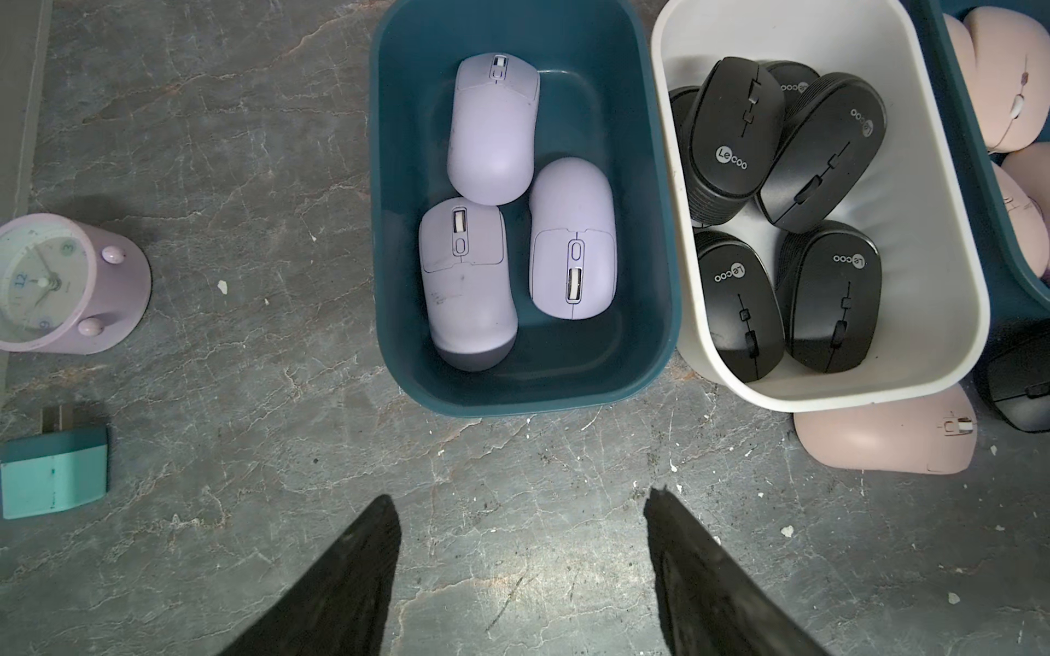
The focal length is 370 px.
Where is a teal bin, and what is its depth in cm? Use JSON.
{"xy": [574, 363], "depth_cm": 25.4}
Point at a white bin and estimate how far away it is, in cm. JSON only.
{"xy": [902, 203], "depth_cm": 23.2}
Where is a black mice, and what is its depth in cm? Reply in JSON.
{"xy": [829, 269], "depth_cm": 23.6}
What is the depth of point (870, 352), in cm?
24.5
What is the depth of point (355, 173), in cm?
27.7
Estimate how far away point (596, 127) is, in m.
0.276
